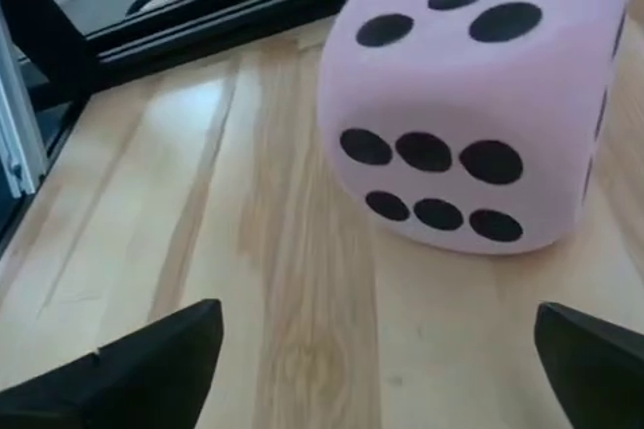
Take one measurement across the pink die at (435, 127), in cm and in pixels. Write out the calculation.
True size ≈ 7.6 cm
Endpoints: (320, 127), (600, 127)
Size in the image = 600 - 320 = 280 px
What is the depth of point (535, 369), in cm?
13.3
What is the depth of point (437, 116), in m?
0.11
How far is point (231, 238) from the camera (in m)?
0.21
